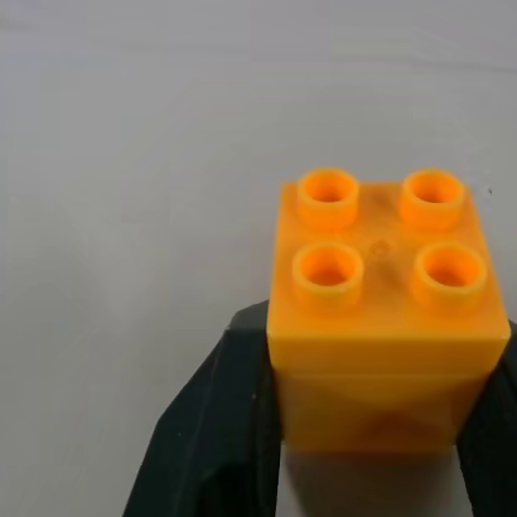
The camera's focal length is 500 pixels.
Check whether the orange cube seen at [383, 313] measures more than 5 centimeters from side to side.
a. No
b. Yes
a
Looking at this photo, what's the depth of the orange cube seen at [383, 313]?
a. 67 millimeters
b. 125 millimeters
a
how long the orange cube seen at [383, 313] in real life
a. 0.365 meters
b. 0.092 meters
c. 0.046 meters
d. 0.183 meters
c
